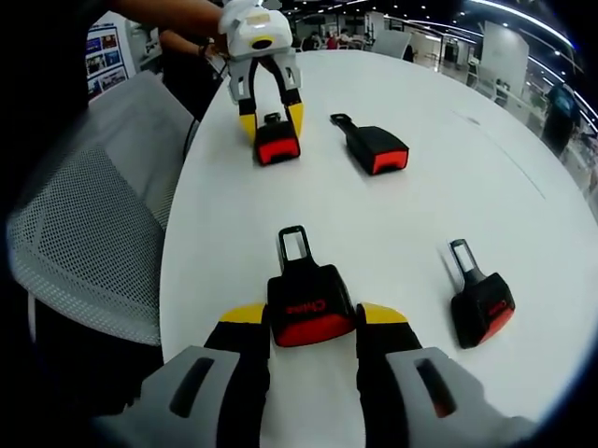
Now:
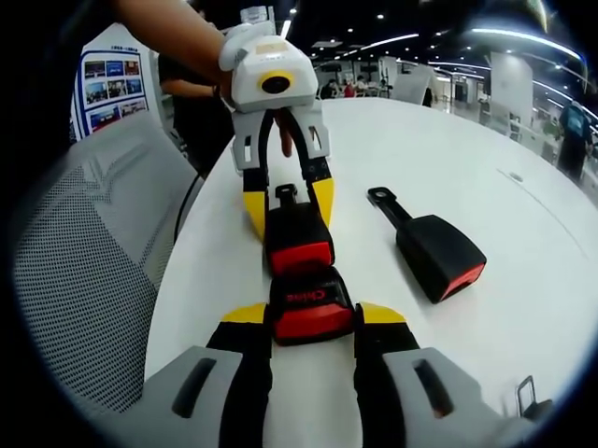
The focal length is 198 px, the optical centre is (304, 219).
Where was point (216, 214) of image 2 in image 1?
[213, 139]
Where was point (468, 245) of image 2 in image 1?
[398, 142]
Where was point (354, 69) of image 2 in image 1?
[339, 22]
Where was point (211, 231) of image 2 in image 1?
[211, 150]
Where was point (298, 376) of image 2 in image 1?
[278, 217]
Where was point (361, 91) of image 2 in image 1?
[344, 44]
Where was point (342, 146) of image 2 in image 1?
[315, 88]
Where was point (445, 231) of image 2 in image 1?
[382, 135]
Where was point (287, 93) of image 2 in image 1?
[269, 47]
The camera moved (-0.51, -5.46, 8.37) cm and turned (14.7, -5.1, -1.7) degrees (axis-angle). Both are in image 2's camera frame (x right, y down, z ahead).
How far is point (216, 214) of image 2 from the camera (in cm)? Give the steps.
Same point in image 1: (213, 139)
Lens distortion: too large to triangulate
Depth by eye ~ 25.6 cm
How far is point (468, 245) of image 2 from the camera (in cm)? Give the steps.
Same point in image 1: (398, 142)
Lens distortion: too large to triangulate
Depth by eye ~ 11.7 cm
